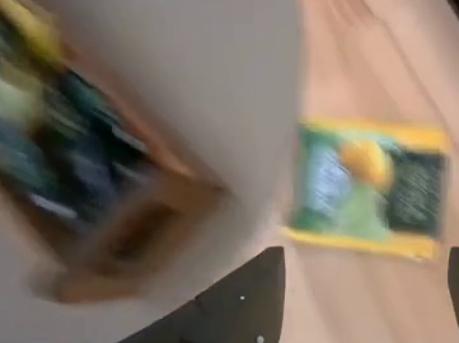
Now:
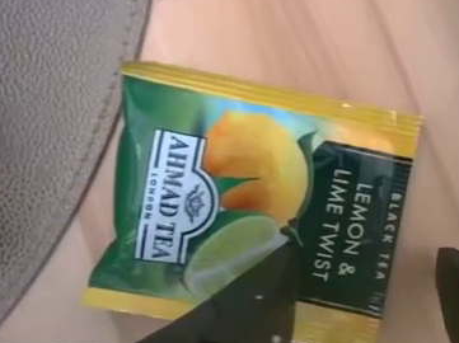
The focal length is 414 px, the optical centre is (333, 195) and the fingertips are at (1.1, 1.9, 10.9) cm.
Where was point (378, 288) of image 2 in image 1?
[434, 225]
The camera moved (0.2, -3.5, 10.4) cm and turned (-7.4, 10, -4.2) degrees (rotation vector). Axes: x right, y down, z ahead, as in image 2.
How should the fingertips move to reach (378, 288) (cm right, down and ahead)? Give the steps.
Same point in image 1: (434, 225)
Lens distortion: small
With the camera's turn undone = (434, 225) rotated by (7.4, -10, 4.2) degrees = (359, 176)
Shift in y = 176 - 288 = -112 px
Pixels from centre = 176 - 195 = -19 px
Depth = (focal length · move down - pixels from centre · move ahead) / shift = (414 · (-3.5) - (-19) · 10.4) / (-112) = (-1449 - (-197.6)) / (-112) = -1251.4 / (-112) = 11.2 cm
Right of the camera = (x - centre x) · depth / focal length = (378 - 333) · 11.2 / 414 = 1.2 cm
Down from the camera = (y - centre y) · depth / focal length = (288 - 195) · 11.2 / 414 = 2.5 cm
From the fingertips = (right, down, depth) - fingertips = (1.2, 2.5, 11.2) - (1.1, 1.9, 10.9) = (0.1, 0.6, 0.3) cm
Would the fingertips close on that exact spot? yes
